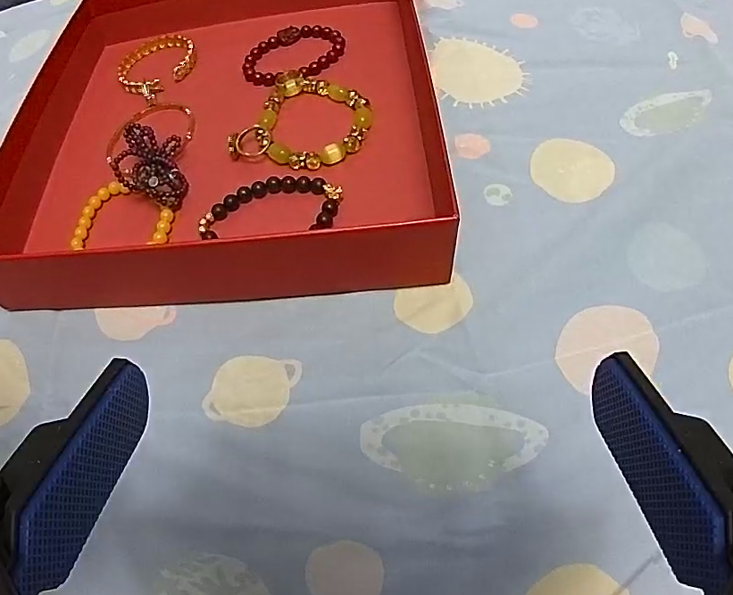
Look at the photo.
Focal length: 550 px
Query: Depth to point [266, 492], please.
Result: 213 mm
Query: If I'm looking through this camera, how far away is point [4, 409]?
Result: 234 mm
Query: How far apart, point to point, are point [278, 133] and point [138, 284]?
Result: 124 mm
